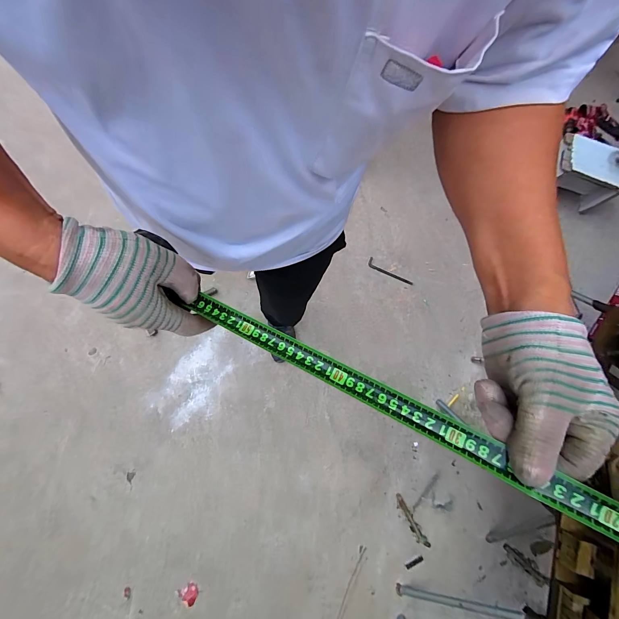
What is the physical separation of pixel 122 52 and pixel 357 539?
1.464 m

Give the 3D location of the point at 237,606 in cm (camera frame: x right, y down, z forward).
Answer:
(-25.6, 105.9, 110.6)

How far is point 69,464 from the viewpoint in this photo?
113.4 centimetres

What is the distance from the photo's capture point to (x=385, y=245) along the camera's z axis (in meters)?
1.430

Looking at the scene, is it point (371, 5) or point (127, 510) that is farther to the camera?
point (127, 510)

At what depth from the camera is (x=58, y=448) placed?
114.1cm

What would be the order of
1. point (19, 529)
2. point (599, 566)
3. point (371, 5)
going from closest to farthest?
point (371, 5) → point (599, 566) → point (19, 529)

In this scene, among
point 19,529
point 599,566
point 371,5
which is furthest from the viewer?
point 19,529

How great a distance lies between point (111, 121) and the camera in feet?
0.669

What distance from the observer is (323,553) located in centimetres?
116.9

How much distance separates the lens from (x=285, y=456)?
3.991 ft

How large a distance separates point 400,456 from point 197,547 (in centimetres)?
83.6

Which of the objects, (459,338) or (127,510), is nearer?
(127,510)

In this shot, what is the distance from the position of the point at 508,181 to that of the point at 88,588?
1.663 m

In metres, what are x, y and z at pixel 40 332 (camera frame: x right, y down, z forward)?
(-1.046, 0.088, 1.205)

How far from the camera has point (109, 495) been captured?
1.149 m

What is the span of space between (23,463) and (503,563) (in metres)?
1.838

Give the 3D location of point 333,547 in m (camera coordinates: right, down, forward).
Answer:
(0.091, 0.900, 1.173)

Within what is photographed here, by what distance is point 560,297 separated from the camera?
23.6 cm

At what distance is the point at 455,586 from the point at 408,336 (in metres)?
0.949

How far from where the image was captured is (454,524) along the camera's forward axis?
48.35 inches

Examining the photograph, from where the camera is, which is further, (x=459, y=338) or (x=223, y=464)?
(x=459, y=338)

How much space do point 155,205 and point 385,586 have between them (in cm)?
151.0
